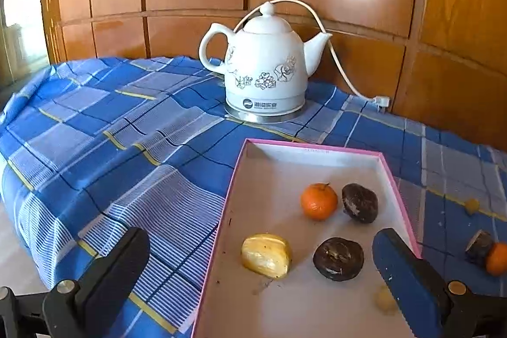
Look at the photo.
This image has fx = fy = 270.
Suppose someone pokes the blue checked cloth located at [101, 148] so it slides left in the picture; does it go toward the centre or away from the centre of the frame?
away from the centre
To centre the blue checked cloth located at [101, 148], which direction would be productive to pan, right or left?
left
